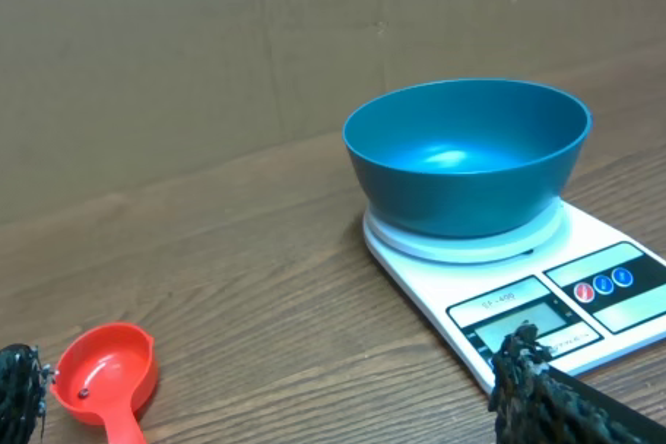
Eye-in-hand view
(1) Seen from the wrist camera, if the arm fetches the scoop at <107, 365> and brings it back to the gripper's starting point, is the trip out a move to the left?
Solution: yes
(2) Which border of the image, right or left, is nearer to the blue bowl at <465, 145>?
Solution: right
